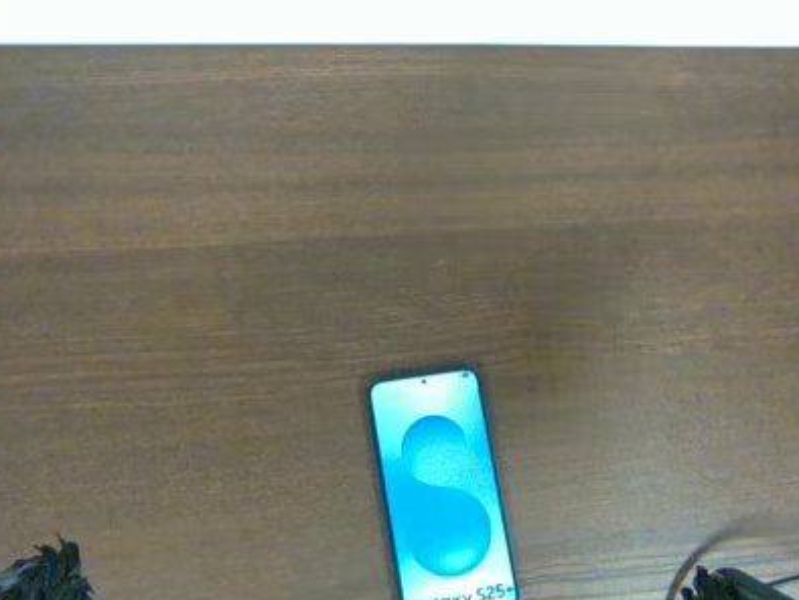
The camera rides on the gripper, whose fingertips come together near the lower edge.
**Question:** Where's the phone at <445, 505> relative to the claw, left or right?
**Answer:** right

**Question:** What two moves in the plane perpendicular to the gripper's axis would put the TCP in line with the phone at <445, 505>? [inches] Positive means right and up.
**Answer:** (1, -8)

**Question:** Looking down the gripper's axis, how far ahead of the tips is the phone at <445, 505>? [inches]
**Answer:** 11

